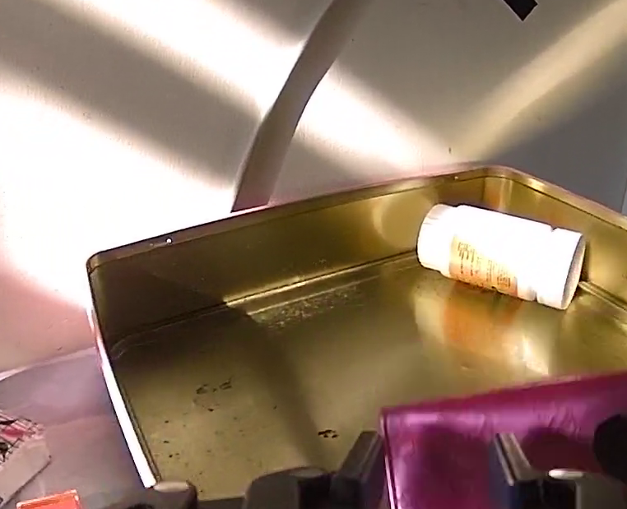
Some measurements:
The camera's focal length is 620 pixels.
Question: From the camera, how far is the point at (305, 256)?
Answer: 39.8cm

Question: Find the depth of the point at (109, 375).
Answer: 22.2cm

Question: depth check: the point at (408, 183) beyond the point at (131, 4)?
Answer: yes

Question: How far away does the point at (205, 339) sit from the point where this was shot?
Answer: 35.9cm

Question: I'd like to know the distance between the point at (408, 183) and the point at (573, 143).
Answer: 15.9cm

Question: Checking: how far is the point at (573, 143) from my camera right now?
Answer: 46.1cm

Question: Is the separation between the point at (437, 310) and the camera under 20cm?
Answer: no

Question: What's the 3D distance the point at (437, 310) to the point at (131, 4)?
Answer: 25.6cm

